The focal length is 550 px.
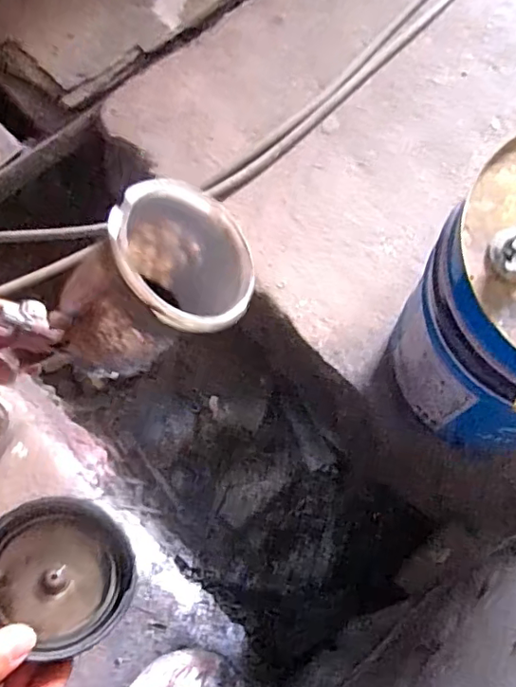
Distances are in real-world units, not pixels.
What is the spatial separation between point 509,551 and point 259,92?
82.8 cm

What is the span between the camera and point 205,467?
37.81 inches

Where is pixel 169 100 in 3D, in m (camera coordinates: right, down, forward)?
(-0.152, -0.414, 1.004)

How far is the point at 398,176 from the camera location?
36.27 inches

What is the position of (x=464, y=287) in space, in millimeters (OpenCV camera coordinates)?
(185, -48, 490)

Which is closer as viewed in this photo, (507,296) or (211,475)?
(507,296)

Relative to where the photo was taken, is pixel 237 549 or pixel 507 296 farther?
pixel 237 549

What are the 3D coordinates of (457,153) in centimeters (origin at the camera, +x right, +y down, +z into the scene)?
(32.9, -30.8, 92.2)

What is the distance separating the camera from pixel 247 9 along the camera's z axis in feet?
3.40

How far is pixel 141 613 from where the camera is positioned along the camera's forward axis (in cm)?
67.4

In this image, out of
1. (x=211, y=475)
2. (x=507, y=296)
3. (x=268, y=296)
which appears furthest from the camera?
(x=211, y=475)

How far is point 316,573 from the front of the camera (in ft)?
2.96

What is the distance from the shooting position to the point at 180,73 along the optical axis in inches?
39.76

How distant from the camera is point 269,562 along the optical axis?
90.3cm

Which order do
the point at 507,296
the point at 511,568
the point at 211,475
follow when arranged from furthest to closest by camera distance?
the point at 211,475 → the point at 511,568 → the point at 507,296

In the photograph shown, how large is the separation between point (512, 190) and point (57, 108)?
78.9 cm

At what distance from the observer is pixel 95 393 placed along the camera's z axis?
1019 millimetres

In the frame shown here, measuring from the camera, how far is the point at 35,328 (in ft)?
1.39

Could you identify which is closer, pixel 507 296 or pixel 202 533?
pixel 507 296

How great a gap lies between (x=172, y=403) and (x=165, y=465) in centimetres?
11.5

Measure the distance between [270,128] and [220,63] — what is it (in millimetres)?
161

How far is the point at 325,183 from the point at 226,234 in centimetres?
59.4

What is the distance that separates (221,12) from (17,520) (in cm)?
98.8
